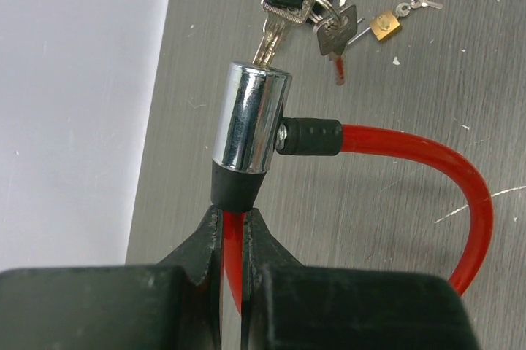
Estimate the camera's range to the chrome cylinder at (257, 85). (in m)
0.117 m
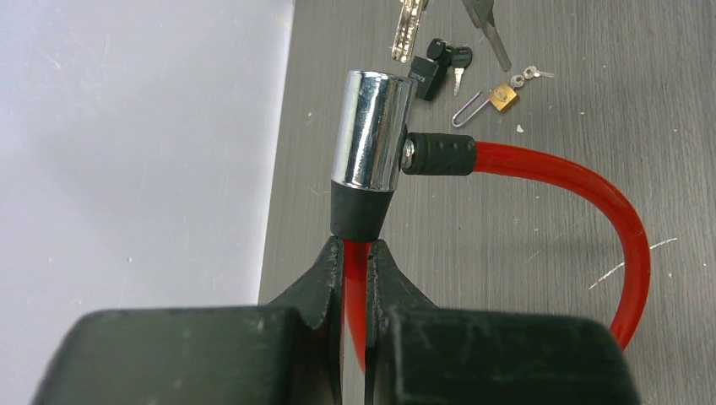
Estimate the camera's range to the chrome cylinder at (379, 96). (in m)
0.119 m
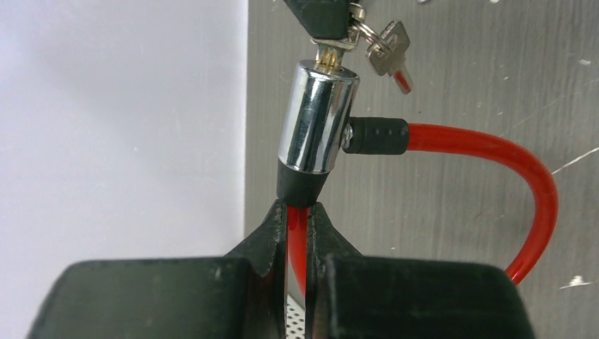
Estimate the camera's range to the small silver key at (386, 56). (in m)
0.109 m
